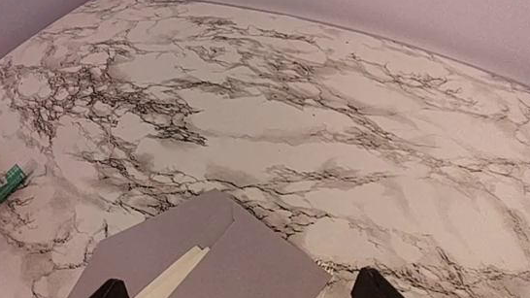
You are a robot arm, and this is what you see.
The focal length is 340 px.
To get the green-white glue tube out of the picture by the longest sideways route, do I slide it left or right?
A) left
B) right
B)
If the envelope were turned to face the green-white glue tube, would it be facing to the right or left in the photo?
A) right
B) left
B)
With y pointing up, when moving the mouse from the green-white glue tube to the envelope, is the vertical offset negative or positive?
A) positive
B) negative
B)
